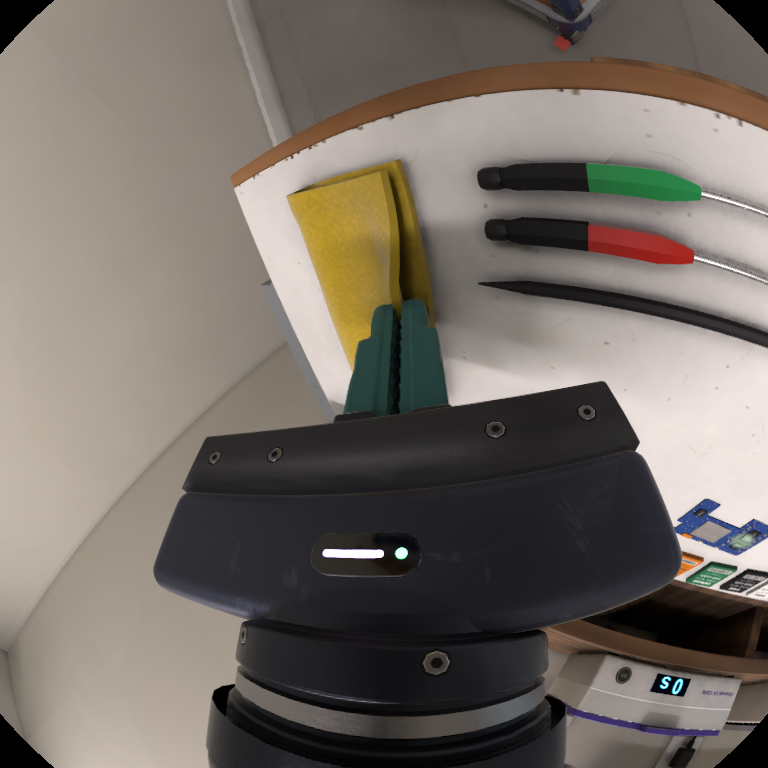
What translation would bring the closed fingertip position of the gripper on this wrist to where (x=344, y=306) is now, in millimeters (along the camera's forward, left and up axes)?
(27, 33, 14)

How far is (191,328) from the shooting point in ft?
2.955

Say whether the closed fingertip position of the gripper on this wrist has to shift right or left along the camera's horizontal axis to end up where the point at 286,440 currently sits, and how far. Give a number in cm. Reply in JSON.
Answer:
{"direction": "left", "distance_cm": 3.3}

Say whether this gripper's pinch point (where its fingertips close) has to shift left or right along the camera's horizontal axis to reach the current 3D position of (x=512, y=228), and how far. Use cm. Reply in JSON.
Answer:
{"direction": "right", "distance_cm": 3.8}

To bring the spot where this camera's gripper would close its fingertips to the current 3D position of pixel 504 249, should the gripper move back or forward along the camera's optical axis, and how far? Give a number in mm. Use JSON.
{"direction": "back", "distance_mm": 38}

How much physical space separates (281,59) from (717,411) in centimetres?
148.4

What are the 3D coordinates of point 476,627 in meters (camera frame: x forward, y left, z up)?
(0.033, -0.013, -0.035)

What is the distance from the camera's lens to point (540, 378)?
142mm

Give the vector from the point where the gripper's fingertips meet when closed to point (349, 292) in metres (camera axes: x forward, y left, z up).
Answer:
(0.020, 0.029, 0.020)

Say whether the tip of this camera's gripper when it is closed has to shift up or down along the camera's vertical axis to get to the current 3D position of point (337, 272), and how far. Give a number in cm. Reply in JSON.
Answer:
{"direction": "up", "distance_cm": 3.1}

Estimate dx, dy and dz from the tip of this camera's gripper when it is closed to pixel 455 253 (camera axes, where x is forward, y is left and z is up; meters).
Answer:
(-0.022, -0.023, 0.027)

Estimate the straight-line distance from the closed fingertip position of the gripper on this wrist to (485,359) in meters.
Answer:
0.050

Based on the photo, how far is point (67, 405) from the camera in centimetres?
58.3

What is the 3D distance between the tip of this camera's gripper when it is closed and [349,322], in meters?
0.046

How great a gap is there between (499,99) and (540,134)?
0.76 inches

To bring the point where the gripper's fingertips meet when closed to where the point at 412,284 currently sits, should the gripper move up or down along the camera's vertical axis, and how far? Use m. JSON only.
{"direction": "up", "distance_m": 0.018}

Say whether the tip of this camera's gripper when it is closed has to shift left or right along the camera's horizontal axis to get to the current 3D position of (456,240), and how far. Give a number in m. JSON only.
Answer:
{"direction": "right", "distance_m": 0.023}

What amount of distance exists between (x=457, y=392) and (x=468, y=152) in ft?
0.455

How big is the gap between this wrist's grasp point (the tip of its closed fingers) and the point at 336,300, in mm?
49

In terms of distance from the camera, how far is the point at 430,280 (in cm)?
14.6
